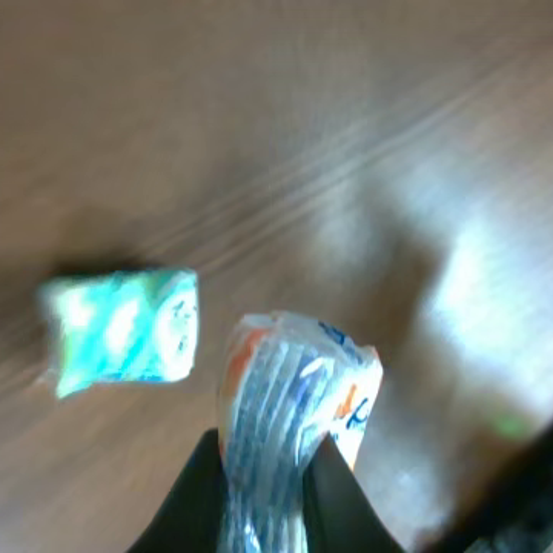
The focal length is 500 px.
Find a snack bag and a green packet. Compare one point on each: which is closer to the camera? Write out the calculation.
Snack bag: at (301, 383), depth ≈ 8.1 cm
Green packet: at (120, 314), depth ≈ 24.4 cm
Depths: 8.1 < 24.4
Closer: snack bag
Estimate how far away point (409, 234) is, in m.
0.35
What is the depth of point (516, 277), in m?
0.40
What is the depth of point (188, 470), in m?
0.07
